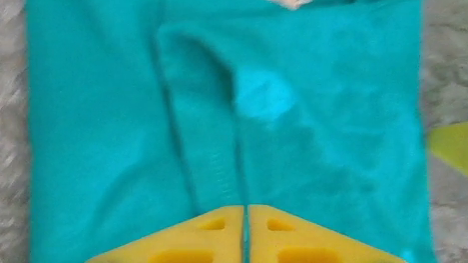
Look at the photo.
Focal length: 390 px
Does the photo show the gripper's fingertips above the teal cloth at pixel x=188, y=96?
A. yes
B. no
B.
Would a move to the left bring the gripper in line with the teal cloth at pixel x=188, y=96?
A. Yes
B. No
A.
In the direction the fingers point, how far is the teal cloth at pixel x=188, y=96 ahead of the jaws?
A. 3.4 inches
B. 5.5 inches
A.
